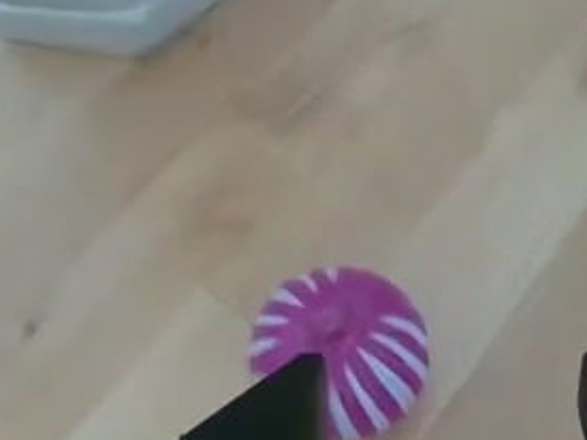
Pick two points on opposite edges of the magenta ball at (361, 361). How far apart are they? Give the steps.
True size: about 5.4 cm
Edge pixels: (279, 286), (411, 407)
Size in pixels = sqrt((411 - 279)^2 + (407 - 286)^2) = 179 px
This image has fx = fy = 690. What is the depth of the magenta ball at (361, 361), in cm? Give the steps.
Distance from the camera = focal length * true size / size in pixels = 690 * 5.4 / 179 = 20.8 cm
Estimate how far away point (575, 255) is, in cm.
25.1
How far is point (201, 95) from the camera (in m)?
0.283
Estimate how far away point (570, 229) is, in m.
0.256
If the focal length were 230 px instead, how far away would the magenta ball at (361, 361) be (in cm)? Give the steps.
Distance from the camera = focal length * true size / size in pixels = 230 * 5.4 / 179 = 6.9 cm
